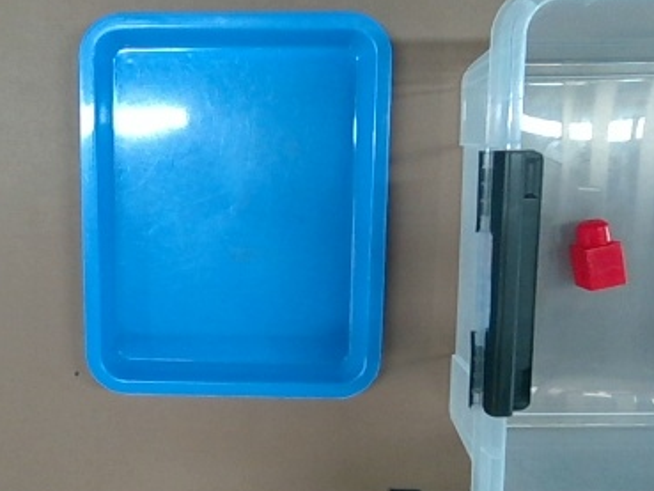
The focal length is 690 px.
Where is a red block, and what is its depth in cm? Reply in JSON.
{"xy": [598, 257], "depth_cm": 58.0}
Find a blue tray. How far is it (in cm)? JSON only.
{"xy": [234, 130], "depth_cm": 61.7}
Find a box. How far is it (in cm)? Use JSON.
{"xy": [614, 435], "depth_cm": 63.3}
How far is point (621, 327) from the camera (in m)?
0.62
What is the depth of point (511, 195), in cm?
44.3
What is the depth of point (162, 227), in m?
0.63
